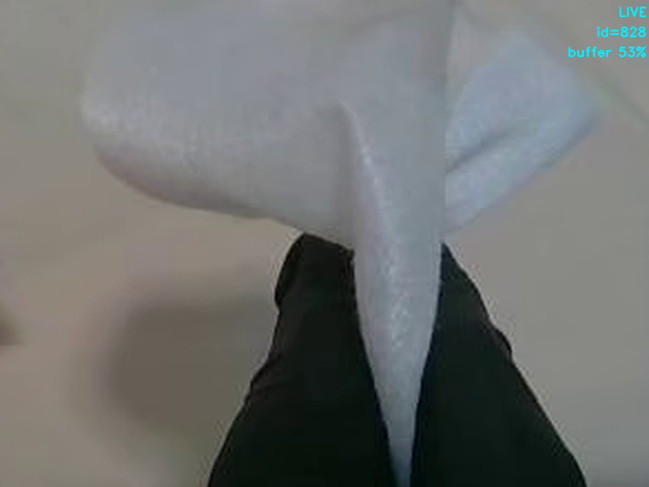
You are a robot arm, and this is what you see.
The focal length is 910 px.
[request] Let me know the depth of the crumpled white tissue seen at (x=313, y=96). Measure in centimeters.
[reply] 8.7
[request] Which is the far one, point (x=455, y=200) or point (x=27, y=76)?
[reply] point (x=27, y=76)
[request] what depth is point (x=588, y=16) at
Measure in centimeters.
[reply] 29.3
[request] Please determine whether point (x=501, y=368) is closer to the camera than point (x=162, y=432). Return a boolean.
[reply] True
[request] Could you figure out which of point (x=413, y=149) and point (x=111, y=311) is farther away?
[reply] point (x=111, y=311)
